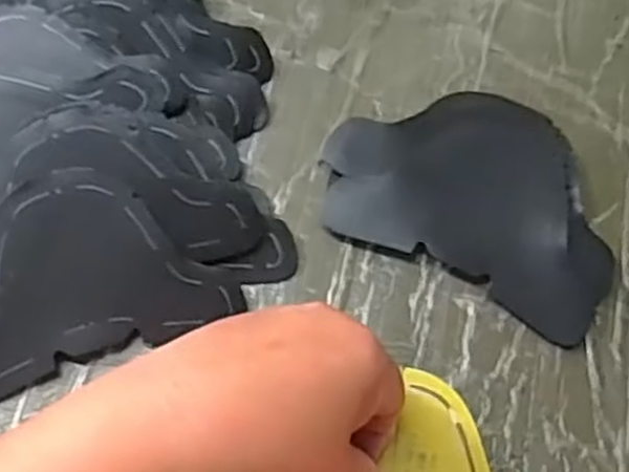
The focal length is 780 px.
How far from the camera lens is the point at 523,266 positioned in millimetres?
368

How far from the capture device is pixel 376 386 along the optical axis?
0.962 feet

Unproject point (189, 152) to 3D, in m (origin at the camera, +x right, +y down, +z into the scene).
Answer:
(-0.060, -0.040, 0.370)

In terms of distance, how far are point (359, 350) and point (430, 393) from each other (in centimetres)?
8.1

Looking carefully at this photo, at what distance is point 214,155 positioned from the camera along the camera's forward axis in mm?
379

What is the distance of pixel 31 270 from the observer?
13.63 inches

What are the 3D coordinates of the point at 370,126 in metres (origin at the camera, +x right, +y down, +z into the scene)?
(0.028, -0.055, 0.393)

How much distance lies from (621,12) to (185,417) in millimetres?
338

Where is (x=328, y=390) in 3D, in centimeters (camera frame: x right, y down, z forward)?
(0.5, 5.4, 27.2)

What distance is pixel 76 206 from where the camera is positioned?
13.79 inches

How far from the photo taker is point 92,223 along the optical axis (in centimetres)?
35.0

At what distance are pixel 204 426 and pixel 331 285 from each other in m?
0.134

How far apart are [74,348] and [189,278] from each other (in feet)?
0.194

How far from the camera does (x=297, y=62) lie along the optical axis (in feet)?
1.378

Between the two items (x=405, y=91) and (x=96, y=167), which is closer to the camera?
(x=96, y=167)

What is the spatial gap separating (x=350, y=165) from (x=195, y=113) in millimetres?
81

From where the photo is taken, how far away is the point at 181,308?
0.351 m

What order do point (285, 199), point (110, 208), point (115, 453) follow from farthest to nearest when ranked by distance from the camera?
1. point (285, 199)
2. point (110, 208)
3. point (115, 453)

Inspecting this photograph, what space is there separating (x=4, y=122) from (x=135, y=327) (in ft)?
0.365

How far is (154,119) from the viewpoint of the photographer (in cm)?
36.7

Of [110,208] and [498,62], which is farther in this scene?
[498,62]

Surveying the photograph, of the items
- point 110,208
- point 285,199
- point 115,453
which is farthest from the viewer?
point 285,199
